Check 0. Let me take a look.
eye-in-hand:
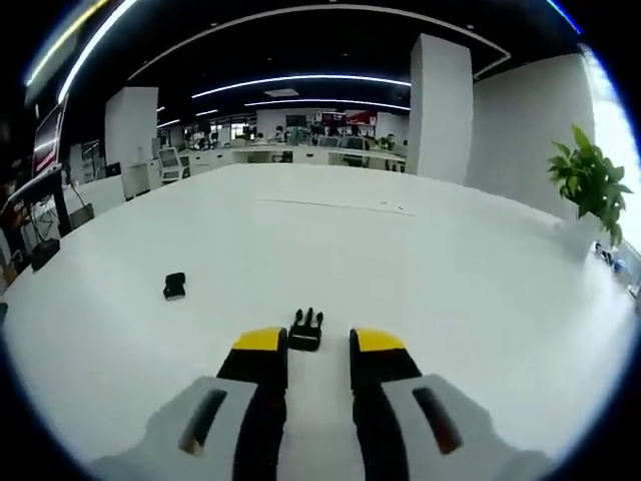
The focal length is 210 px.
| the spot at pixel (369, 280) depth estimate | 20.0 cm. |
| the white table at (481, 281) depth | 19.4 cm. |
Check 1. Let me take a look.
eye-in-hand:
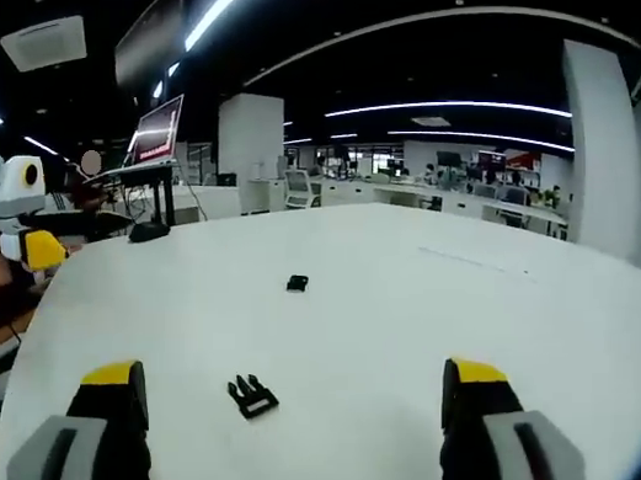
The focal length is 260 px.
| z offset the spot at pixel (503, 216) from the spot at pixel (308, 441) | 234.0 cm. |
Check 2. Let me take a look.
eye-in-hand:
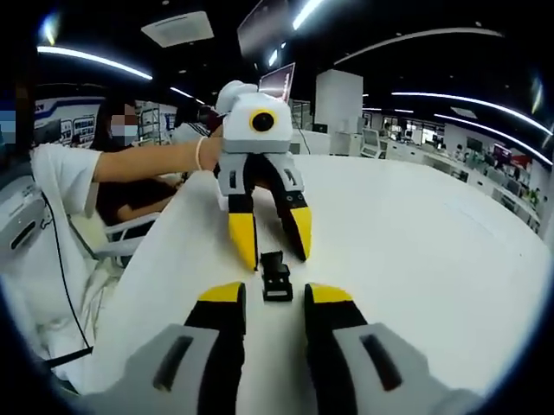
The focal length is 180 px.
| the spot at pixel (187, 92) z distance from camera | 489.7 cm. |
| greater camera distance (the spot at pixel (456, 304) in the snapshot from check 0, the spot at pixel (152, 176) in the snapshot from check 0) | The spot at pixel (152, 176) in the snapshot from check 0. |
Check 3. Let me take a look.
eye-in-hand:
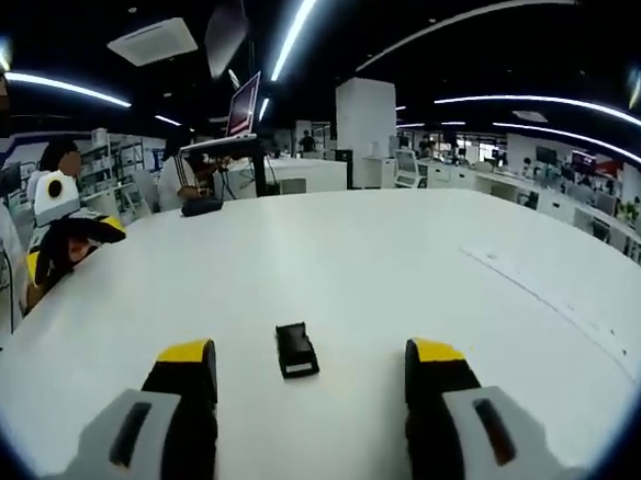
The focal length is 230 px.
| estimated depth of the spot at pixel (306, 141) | 506.3 cm. |
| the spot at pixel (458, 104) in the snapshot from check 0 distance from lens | 187.2 cm. |
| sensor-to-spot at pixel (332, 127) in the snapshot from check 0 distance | 470.6 cm. |
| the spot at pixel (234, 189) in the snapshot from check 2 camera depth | 17.1 cm. |
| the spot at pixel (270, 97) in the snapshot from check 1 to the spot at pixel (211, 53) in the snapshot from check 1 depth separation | 192.6 cm. |
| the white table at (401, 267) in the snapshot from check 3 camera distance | 24.2 cm. |
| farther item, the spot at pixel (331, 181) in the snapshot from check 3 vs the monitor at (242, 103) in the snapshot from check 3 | The spot at pixel (331, 181) in the snapshot from check 3. |
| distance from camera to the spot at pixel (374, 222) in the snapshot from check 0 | 35.1 cm. |
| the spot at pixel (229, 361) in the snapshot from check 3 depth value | 12.1 cm. |
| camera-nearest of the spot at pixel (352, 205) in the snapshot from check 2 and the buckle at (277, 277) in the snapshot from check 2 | The buckle at (277, 277) in the snapshot from check 2. |
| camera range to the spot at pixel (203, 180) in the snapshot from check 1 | 510.2 cm. |
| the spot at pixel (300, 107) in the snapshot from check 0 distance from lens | 455.7 cm. |
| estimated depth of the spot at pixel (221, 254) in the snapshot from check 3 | 27.0 cm. |
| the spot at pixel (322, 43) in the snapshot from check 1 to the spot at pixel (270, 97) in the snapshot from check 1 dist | 230.7 cm. |
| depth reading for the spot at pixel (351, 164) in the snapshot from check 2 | 59.9 cm. |
